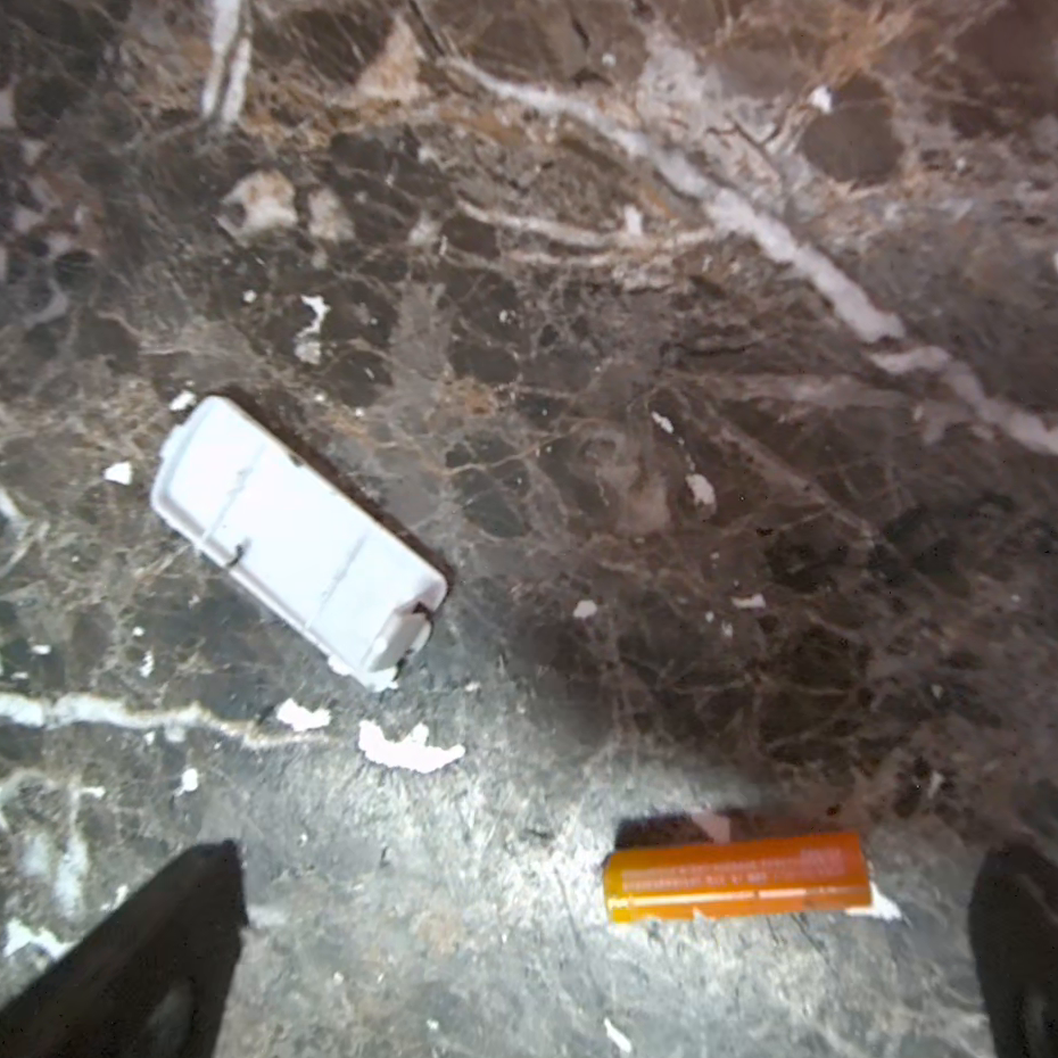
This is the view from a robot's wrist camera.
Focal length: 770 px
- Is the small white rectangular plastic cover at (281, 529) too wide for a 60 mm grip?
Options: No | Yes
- No
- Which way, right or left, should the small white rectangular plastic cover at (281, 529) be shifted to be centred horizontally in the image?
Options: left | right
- right
